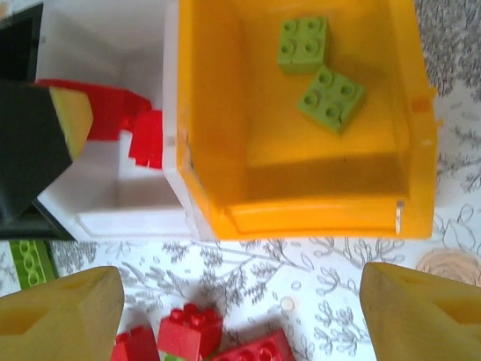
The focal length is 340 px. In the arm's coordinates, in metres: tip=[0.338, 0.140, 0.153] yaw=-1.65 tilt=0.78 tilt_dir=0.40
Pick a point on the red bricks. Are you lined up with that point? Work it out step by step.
Red bricks: pixel (189, 330)
Spot straight below the gripper: (331, 251)
Offset right in the image ≈ -0.086 m
Offset up in the image ≈ -0.047 m
Image right, in the arm's axes = (cos(yaw), sin(yaw)) = (cos(-1.65), sin(-1.65)) = (-0.079, -0.997)
Image up, in the arm's axes = (-sin(yaw), cos(yaw)) = (0.997, -0.079)
Move = offset right · image right + offset up · image up = -0.086 · (-0.079, -0.997) + (-0.047) · (0.997, -0.079) = (-0.040, 0.089) m
Target = tip + move = (0.338, 0.140) + (-0.040, 0.089) = (0.298, 0.229) m
Distance to move = √((-0.040)² + 0.089²) = 0.098 m
Lined up (within 0.02 m)? 0.098 ≥ 0.02, so no
